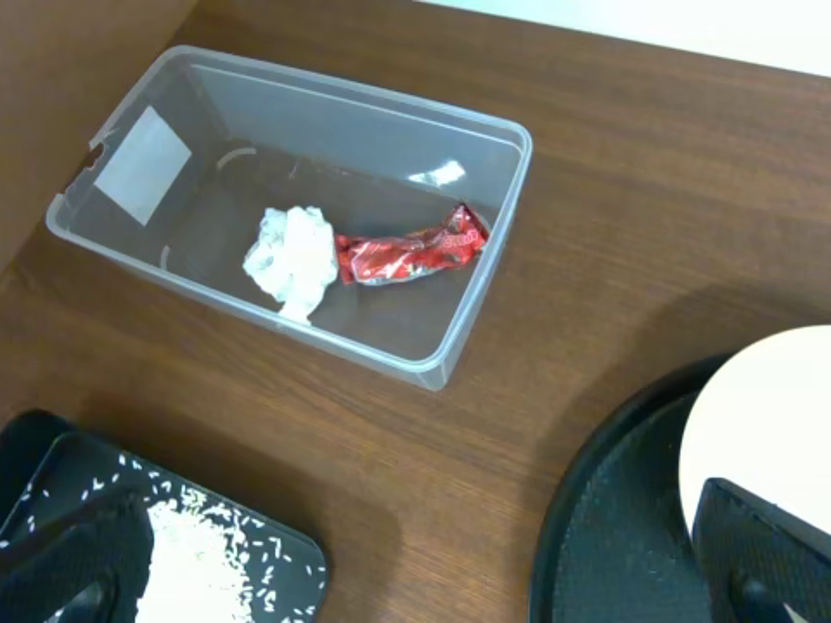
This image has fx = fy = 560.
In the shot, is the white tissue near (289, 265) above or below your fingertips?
above

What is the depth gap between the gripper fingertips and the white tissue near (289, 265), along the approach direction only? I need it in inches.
approx. 13.1 in

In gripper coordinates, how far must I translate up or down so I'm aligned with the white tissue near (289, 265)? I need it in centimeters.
down 8.5 cm

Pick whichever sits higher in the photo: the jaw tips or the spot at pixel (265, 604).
the jaw tips

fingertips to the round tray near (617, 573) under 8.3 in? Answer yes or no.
no

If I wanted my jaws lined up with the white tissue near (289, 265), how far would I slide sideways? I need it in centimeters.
left 10.6 cm

